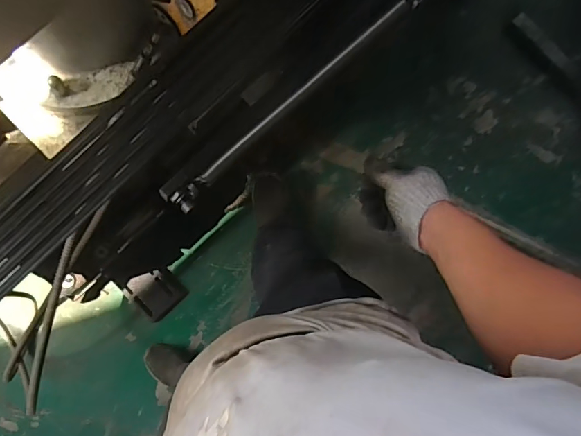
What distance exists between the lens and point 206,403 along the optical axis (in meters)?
0.34

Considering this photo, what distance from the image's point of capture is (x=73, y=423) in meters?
1.22

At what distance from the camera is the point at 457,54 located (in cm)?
169.8

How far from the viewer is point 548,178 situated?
5.970 ft

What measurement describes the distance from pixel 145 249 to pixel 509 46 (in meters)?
1.49

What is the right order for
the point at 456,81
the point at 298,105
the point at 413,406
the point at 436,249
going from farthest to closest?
the point at 456,81 > the point at 298,105 > the point at 436,249 > the point at 413,406

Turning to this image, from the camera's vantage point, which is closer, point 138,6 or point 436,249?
point 436,249

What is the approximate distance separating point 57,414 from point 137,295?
44.2 centimetres

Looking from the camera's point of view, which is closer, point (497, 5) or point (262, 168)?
point (262, 168)

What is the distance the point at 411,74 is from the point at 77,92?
1.18 m

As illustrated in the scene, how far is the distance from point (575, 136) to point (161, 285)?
156.1cm

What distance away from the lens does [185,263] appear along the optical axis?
1.40 m

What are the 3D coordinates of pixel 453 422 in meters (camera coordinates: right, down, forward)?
(0.068, 0.089, 0.199)

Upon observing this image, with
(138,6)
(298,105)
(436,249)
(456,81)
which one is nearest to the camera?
(436,249)

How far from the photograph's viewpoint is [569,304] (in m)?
0.43

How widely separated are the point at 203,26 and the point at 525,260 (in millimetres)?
376

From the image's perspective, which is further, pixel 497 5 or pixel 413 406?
pixel 497 5

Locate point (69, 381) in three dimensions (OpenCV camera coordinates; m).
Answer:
(-0.690, 0.510, 1.240)

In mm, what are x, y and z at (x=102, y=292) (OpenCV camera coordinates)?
(-597, 234, 1301)

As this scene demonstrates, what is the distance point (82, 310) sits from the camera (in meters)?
1.27

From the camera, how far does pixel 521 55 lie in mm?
1847

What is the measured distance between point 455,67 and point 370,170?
1.20 m

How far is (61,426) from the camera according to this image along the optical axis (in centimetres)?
120.7
